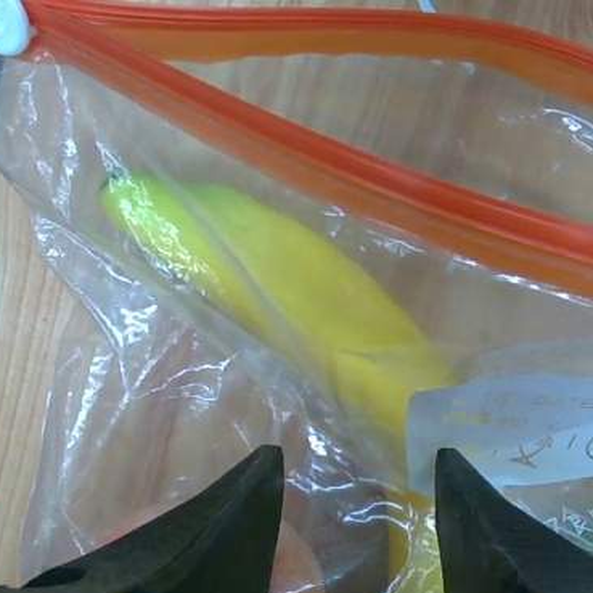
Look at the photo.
Which way, rightward or leftward in the camera's view, must the yellow banana located at (265, 269) be slid to knock into the white label located at (529, 429)?
=> Rightward
If a robot told to pick up whichever of the yellow banana located at (265, 269) or the white label located at (529, 429) is on the left grabbed the wrong one, which did it grab?
=> The white label
Turning the image 90 degrees counterclockwise, in which half would the bag located at (502, 288) land, top or bottom?
=> Top
